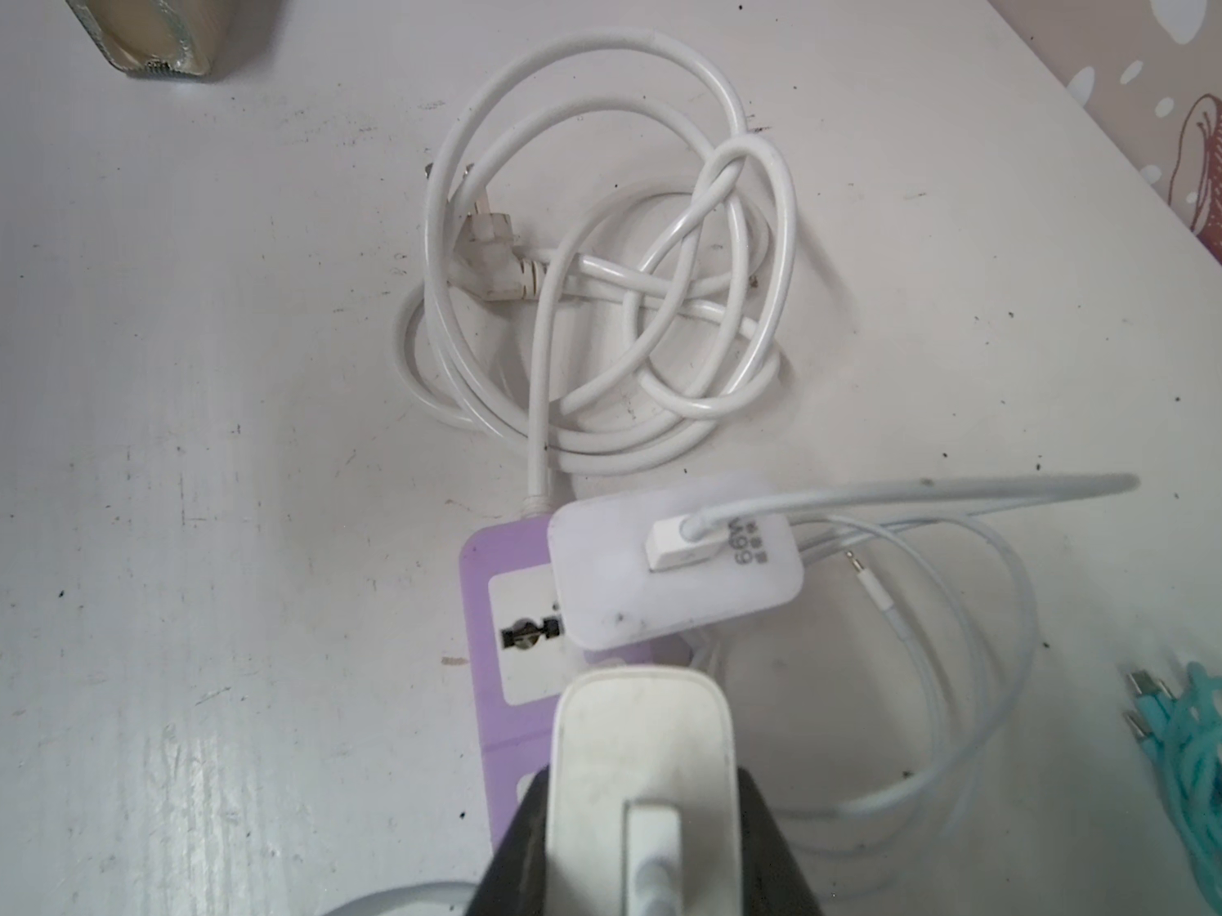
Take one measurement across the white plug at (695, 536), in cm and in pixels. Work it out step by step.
True span ≈ 1.7 cm
Edges: (645, 549), (729, 529)
Span in the image = √((729 − 645)² + (549 − 529)²) = 86 px
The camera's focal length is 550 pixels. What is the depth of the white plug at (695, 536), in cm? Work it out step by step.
Depth = focal length × true span ÷ span in the image = 550 × 1.7 ÷ 86 = 10.9 cm
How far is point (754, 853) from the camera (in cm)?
7.4
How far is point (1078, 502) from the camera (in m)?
0.226
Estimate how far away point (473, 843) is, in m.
0.158
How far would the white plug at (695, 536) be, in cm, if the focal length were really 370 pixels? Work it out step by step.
Depth = focal length × true span ÷ span in the image = 370 × 1.7 ÷ 86 = 7.3 cm
